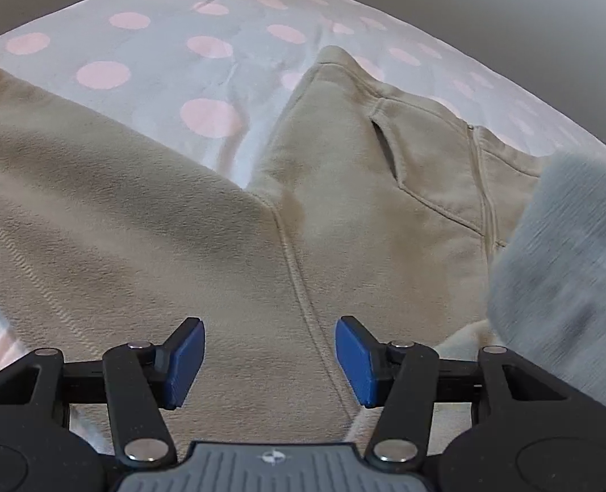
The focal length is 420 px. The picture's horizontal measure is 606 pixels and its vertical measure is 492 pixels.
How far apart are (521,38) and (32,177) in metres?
1.952

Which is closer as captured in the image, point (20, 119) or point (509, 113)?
point (20, 119)

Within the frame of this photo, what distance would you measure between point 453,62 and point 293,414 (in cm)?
94.9

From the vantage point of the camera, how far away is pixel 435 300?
0.339 meters

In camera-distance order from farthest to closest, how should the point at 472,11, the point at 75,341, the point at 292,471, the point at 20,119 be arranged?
the point at 472,11
the point at 20,119
the point at 75,341
the point at 292,471

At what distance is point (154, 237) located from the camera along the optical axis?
286 millimetres

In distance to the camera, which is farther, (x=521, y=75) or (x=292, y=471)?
(x=521, y=75)

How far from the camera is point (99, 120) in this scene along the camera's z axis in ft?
1.060

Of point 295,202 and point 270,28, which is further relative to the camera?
point 270,28

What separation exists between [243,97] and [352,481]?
48.5 centimetres

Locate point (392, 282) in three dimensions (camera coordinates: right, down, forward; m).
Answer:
(0.070, 0.029, 0.324)

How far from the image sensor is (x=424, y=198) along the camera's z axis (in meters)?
0.427

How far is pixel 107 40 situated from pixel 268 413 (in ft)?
1.705

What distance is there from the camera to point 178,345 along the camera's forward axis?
107mm

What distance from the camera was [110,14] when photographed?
0.542m

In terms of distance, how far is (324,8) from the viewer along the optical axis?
864 mm

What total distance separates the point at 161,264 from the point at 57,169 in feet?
0.391

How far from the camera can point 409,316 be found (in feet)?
1.026

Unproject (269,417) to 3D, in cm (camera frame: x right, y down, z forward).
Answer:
(-1.9, 10.5, 24.2)

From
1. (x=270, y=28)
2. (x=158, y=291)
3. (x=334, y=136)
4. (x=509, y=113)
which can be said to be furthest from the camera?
(x=509, y=113)

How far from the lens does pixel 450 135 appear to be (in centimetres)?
54.5

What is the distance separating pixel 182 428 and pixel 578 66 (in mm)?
2093

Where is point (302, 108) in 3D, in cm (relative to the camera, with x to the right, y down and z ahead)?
(0.1, -15.3, 45.3)
